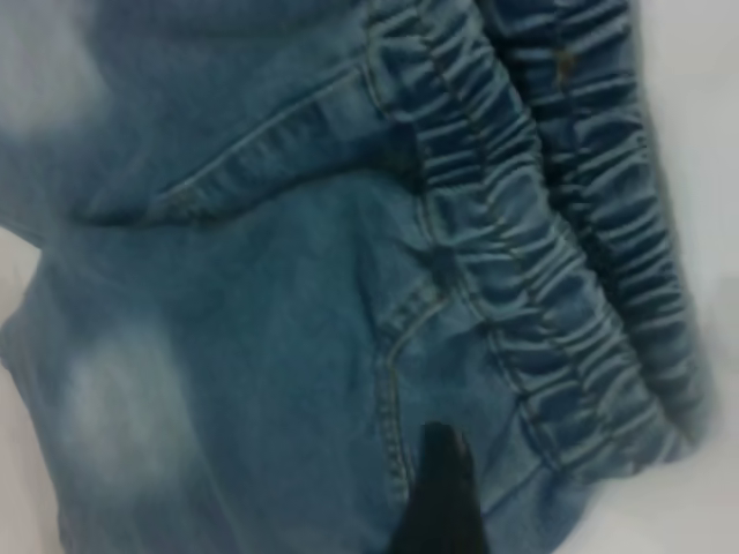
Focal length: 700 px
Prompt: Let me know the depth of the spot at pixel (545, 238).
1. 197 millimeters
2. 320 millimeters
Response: 1

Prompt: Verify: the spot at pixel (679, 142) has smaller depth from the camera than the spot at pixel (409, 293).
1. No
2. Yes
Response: 2

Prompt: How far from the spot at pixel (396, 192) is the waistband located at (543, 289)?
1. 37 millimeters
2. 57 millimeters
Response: 2

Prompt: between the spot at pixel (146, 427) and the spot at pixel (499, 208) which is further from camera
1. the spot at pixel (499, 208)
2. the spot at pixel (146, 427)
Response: 2

